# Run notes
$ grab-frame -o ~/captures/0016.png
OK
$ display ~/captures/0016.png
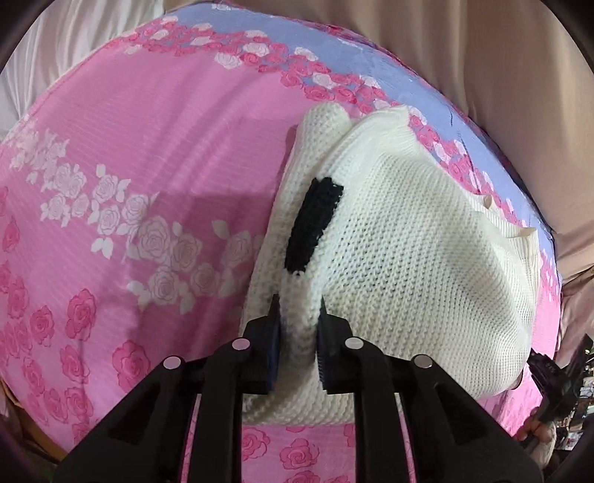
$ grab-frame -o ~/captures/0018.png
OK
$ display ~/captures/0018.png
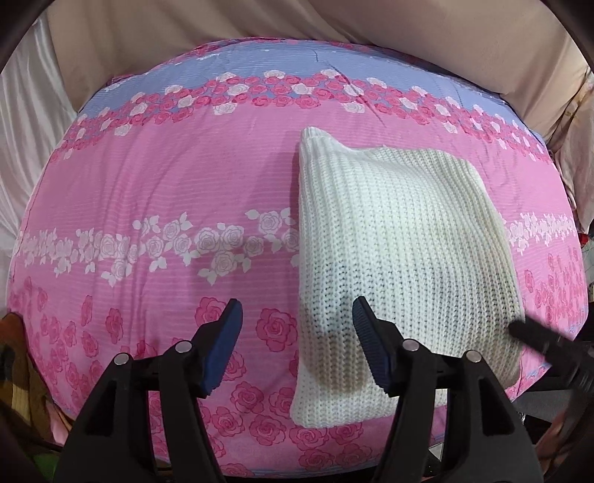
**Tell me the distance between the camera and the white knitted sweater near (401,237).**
5.7 in.

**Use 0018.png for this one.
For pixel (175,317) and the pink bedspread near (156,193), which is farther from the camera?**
The pink bedspread near (156,193).

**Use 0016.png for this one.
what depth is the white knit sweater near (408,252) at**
5.5 in.

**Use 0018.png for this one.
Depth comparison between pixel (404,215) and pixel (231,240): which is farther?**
Pixel (231,240).

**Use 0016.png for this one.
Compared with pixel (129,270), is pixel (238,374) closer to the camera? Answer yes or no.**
Yes.

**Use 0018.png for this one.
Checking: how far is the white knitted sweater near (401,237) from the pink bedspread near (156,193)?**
10.0 in.

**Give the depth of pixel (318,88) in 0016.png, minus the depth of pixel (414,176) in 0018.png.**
1.5 in.

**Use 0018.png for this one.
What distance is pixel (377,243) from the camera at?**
5.6 in.

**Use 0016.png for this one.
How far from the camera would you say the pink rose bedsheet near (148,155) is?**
5.7 in.

